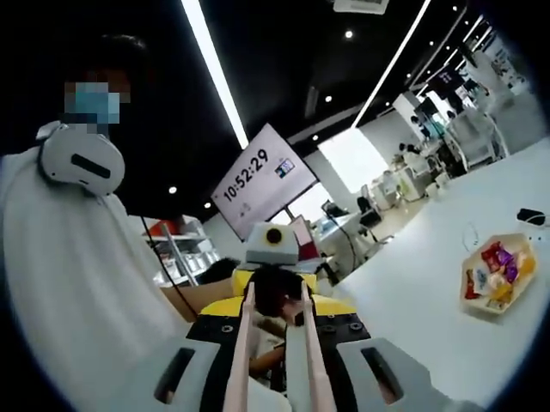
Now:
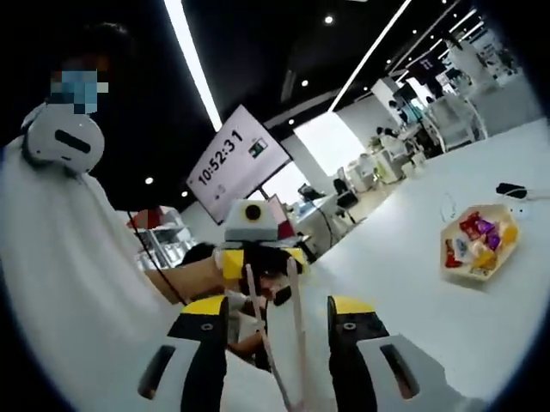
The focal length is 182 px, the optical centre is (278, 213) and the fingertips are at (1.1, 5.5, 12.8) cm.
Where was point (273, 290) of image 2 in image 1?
[292, 314]
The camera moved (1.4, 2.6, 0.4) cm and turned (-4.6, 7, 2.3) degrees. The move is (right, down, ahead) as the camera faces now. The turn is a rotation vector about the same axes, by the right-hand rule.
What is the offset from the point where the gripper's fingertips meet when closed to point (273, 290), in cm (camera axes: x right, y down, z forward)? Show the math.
Same point in image 1: (292, 314)
Lens distortion: too large to triangulate
Depth by eye ≈ 27.4 cm
Right of the camera ≈ -0.7 cm
Down from the camera ≈ 12.4 cm
Offset = (right, down, depth) − fingertips = (-0.7, 12.4, 27.4) − (1.1, 5.5, 12.8) = (-1.8, 6.9, 14.6) cm
Between the fingers? no
